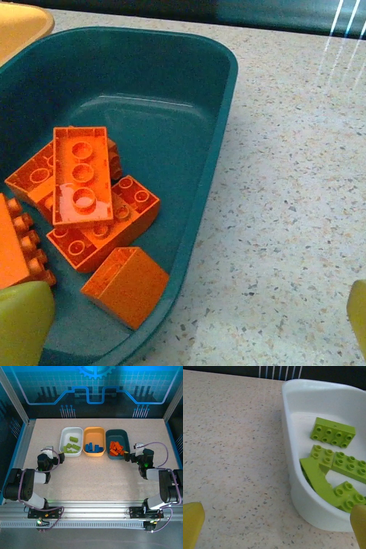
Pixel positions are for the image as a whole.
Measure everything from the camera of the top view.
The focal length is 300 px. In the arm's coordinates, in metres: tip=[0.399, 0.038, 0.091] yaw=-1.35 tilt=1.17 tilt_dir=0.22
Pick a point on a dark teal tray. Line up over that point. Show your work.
Dark teal tray: at (209, 175)
Where the gripper would land: (198, 353)
Error right in the picture ~ 0.006 m
Error up in the picture ~ 0.061 m
Picture right, in the arm's axes = (cos(yaw), sin(yaw)) = (cos(-1.35), sin(-1.35)) = (0.219, -0.976)
Picture up, in the arm's axes = (-sin(yaw), cos(yaw)) = (0.976, 0.219)
Move = error right * picture right + error up * picture up = 0.006 * (0.219, -0.976) + 0.061 * (0.976, 0.219) = (0.061, 0.008) m
Goal = tip + move = (0.399, 0.038) + (0.061, 0.008) = (0.460, 0.046) m
Distance to move = sqrt(0.061**2 + 0.008**2) = 0.062 m
Lined up already (within 0.02 m)? 0.062 >= 0.02, so no
